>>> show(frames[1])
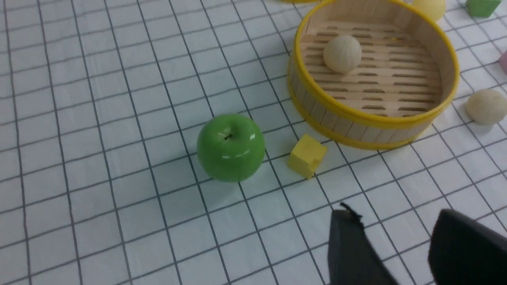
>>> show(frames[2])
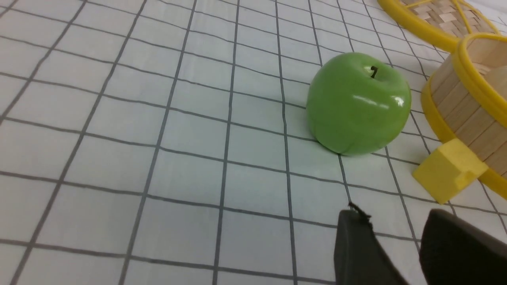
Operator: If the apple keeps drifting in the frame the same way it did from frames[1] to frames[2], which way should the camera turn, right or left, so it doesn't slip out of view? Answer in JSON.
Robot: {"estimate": "right"}
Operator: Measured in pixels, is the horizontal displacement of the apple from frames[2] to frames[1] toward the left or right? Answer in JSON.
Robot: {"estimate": "left"}
